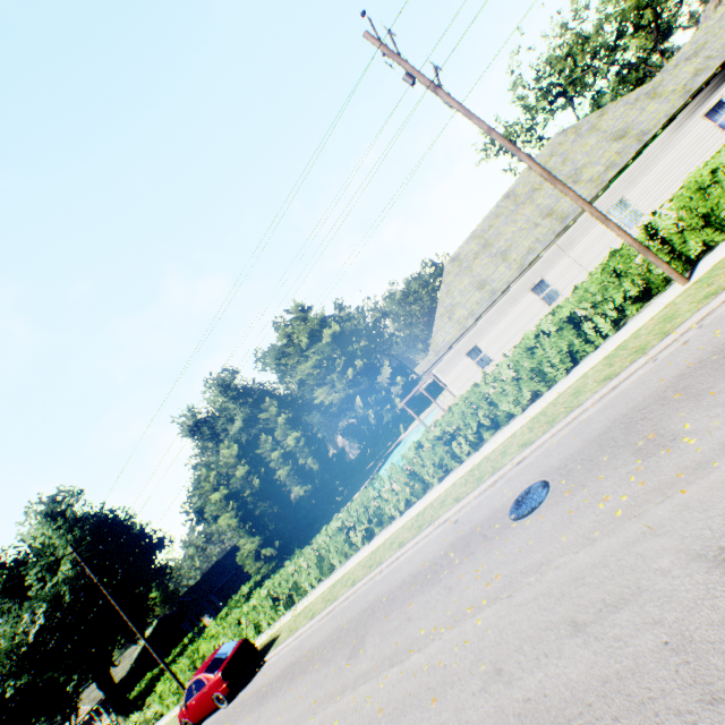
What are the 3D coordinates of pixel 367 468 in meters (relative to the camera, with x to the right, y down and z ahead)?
(0.72, 15.04, 51.47)

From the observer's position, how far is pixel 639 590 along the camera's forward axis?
4094 mm

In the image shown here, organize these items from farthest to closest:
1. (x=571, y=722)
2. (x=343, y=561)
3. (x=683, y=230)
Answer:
(x=343, y=561) > (x=683, y=230) > (x=571, y=722)

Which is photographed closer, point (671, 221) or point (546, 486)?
point (546, 486)

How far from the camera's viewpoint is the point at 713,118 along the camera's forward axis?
16453mm

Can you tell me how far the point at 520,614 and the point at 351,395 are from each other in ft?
150

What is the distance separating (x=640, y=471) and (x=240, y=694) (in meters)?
16.6

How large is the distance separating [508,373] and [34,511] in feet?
145

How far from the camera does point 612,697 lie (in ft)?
11.4

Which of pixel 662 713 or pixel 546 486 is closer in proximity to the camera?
pixel 662 713

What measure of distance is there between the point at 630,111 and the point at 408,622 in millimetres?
24736

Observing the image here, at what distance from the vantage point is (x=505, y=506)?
8312 mm

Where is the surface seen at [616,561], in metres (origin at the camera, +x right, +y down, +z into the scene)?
(3.26, 2.55, 4.65)

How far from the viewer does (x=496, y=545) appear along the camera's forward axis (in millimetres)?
7312

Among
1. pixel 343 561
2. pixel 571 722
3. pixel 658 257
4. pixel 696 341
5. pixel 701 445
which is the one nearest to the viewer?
pixel 571 722

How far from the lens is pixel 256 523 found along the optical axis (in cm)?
3500

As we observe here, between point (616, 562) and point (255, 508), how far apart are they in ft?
114

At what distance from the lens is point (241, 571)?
43.5m

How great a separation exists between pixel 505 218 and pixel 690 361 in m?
18.7

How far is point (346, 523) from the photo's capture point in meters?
16.0

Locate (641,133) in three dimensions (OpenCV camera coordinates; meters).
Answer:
(13.37, -10.99, 17.36)

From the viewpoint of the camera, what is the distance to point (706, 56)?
1633 cm

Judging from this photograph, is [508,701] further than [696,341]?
No
